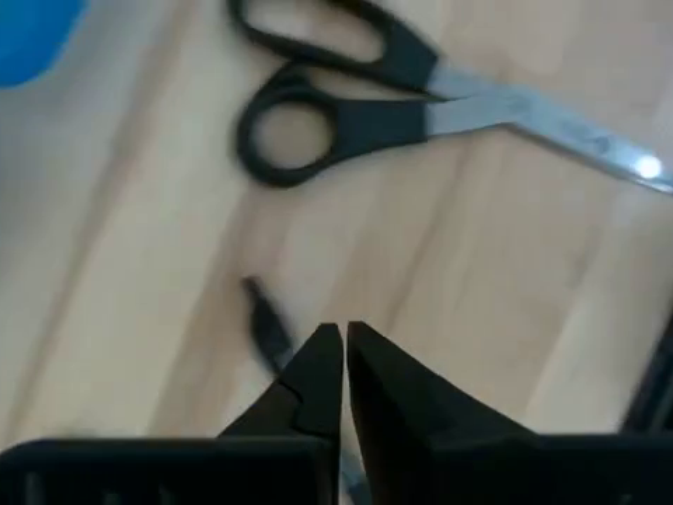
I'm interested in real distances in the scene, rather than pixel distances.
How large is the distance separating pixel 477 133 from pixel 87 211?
0.150 m

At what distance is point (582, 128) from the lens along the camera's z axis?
18.7 cm

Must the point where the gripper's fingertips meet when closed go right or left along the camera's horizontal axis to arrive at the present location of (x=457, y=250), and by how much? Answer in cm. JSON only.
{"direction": "right", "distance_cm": 4.7}

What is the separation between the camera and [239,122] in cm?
16.2

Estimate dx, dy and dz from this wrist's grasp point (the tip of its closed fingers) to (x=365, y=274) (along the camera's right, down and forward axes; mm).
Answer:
(10, -12, 70)

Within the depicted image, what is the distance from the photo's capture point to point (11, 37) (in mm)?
130

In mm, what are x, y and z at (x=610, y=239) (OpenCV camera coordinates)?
(113, -5, 198)

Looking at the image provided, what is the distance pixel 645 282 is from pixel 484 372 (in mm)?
80

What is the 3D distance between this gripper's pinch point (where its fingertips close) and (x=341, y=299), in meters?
0.069

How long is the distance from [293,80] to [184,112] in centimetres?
4.1

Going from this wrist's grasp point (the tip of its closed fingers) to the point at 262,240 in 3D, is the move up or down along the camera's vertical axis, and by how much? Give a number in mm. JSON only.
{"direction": "up", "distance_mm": 25}

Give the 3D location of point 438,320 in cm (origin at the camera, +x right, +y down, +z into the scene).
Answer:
(4.0, 2.7, 18.7)

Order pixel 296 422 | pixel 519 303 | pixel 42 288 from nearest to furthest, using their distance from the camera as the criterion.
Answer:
1. pixel 296 422
2. pixel 42 288
3. pixel 519 303

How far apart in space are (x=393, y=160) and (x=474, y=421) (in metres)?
0.129

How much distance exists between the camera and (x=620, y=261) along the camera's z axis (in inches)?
7.87

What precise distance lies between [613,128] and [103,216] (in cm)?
20.3

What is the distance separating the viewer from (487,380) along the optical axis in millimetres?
194

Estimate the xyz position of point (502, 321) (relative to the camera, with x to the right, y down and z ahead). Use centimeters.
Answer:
(6.8, 2.9, 19.3)

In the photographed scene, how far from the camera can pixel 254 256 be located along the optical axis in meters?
0.171

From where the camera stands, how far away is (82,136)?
154 mm

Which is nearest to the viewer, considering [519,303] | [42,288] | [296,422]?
[296,422]

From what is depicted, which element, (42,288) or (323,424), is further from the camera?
(42,288)

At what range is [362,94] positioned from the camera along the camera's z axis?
170 mm

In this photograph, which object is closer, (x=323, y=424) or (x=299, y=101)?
(x=323, y=424)

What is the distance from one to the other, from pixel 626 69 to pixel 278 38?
0.458ft

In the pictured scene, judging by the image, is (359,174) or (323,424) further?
(359,174)

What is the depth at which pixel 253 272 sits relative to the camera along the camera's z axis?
0.171m
